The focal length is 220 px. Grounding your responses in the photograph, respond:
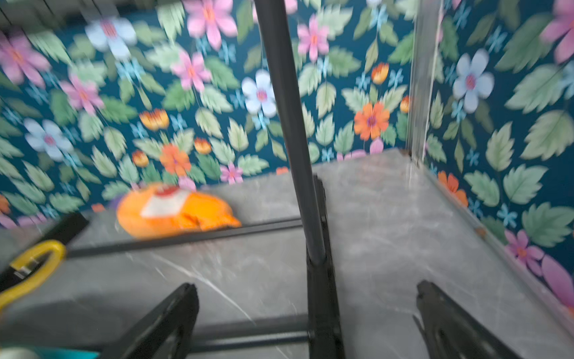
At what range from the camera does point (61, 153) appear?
56.0 centimetres

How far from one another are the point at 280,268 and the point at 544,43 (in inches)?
17.24

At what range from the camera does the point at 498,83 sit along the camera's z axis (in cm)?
31.7

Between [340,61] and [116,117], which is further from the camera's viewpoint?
[116,117]

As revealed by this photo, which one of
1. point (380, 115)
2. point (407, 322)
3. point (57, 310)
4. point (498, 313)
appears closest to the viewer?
point (407, 322)

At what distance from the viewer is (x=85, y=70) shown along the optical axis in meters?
0.461

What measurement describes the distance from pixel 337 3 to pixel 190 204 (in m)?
0.426

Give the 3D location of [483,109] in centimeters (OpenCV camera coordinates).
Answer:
(32.9, -11.0, 35.1)

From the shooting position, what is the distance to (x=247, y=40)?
42.3cm

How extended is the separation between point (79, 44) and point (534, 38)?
729 mm

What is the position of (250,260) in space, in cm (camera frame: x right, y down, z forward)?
(-5.6, 11.9, 36.9)

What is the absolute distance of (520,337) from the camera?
22.2cm

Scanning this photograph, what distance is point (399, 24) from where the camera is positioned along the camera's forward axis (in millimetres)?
400

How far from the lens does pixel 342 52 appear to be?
429mm

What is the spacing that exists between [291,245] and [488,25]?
43.9 centimetres

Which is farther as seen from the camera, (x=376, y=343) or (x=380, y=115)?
(x=380, y=115)

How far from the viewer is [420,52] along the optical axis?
1.388 ft

